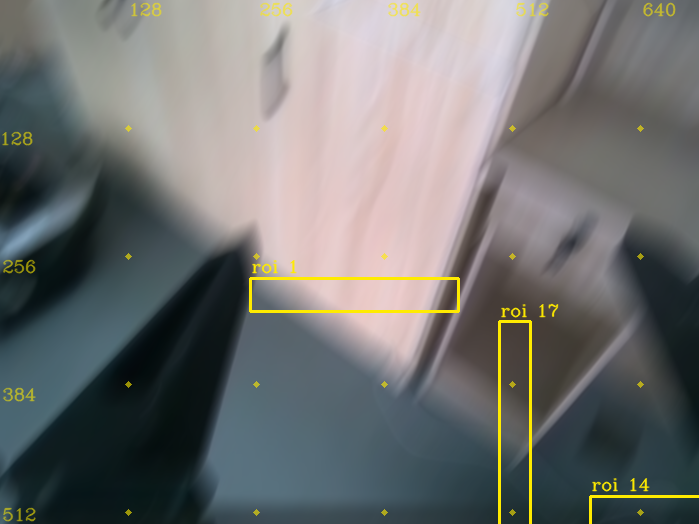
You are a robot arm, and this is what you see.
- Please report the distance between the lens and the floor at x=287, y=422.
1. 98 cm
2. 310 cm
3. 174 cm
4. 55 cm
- 1
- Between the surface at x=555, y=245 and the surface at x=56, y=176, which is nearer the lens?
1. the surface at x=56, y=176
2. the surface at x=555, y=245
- 2
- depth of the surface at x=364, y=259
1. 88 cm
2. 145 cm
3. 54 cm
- 1
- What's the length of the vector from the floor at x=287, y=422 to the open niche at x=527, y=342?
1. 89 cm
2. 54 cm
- 2
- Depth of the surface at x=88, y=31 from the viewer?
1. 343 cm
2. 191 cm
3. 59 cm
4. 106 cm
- 4
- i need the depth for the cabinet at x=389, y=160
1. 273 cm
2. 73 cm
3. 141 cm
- 2
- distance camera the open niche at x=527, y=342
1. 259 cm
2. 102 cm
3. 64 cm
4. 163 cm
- 2
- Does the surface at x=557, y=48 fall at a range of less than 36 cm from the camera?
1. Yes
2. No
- 2
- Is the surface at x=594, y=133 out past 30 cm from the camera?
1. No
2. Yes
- 2
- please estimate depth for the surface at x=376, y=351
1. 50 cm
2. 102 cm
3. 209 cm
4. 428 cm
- 2
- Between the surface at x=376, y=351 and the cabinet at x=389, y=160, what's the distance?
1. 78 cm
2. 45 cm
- 2
